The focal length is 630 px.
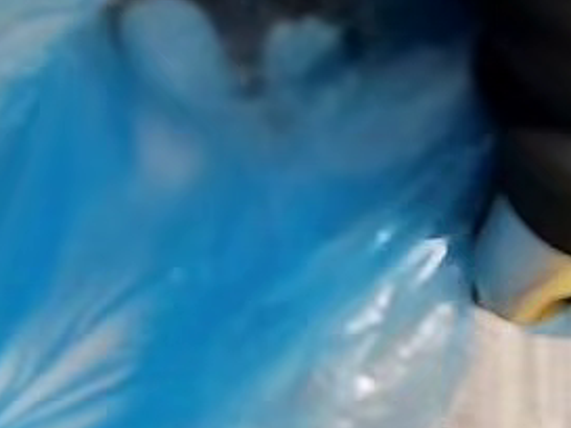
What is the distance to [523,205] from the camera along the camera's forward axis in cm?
7.0

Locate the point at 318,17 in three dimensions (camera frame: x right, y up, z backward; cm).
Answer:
(0.6, 3.0, -9.8)

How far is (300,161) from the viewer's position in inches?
4.19

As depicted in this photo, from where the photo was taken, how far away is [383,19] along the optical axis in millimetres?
93

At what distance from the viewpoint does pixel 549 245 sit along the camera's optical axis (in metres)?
0.071

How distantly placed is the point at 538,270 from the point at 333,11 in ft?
0.161

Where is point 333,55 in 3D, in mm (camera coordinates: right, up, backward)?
(8, 24, -98)

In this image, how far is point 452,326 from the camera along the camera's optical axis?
102 millimetres

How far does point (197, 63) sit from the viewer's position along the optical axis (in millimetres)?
110

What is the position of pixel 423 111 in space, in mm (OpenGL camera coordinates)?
(21, 16, -93)

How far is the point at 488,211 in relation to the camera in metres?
0.088

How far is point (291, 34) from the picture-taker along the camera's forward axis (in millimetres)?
101

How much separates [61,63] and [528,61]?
3.96 inches

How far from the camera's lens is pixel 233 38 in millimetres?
106
